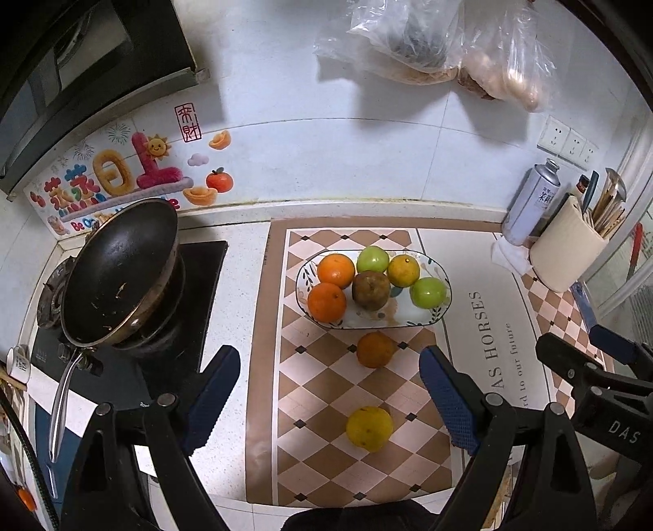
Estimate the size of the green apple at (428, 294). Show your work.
Physical span ≈ 5.2 cm
Opposite edges: (428, 277), (428, 309)
Apparent span = 309 − 277 = 32 px
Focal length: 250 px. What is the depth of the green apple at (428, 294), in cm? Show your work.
Distance from the camera = focal length × physical span ÷ apparent span = 250 × 5.2 ÷ 32 = 40.6 cm
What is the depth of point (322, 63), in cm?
28.3
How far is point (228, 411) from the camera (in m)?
0.326
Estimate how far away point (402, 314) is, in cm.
40.9
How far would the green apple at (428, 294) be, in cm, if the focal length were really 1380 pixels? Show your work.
Distance from the camera = focal length × physical span ÷ apparent span = 1380 × 5.2 ÷ 32 = 224.2 cm
